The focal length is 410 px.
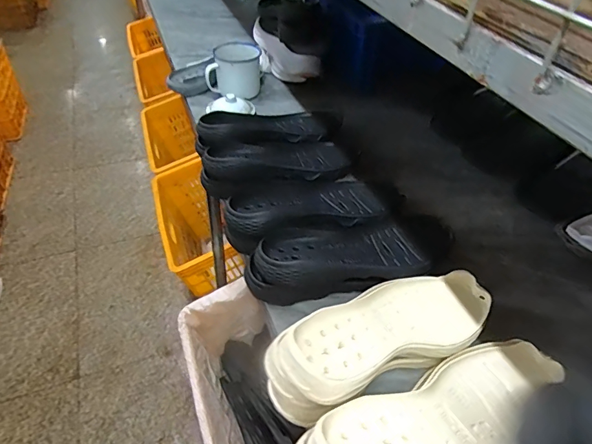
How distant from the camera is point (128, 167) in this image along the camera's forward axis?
2488 millimetres

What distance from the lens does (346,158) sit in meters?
0.766

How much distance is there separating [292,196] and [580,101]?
46.6 centimetres

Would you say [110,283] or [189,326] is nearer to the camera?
[189,326]

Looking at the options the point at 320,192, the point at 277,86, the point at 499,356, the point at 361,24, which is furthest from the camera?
the point at 277,86

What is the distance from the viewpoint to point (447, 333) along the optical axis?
0.490 metres

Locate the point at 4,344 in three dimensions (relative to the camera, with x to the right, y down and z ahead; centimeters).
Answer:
(-110.6, 46.4, 155.6)

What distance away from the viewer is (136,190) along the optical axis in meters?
2.289

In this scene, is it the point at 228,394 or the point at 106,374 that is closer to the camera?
the point at 228,394

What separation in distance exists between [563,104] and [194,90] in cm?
86.2

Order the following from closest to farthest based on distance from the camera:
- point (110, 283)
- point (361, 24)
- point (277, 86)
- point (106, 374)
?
point (361, 24), point (277, 86), point (106, 374), point (110, 283)

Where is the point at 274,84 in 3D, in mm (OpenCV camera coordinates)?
(-54, -350, 1046)

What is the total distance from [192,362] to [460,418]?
75.9cm

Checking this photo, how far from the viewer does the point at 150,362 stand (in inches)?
59.09

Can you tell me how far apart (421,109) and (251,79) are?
0.400 meters

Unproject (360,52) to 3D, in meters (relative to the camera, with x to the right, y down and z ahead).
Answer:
(0.147, -0.387, 0.937)

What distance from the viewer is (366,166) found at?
0.757 meters

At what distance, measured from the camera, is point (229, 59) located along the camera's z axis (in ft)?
3.080

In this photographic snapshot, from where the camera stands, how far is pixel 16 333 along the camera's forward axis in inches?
62.67

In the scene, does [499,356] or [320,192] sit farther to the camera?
[320,192]

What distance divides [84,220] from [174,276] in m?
0.693

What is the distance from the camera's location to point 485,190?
0.745m

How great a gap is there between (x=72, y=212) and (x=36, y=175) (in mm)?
514
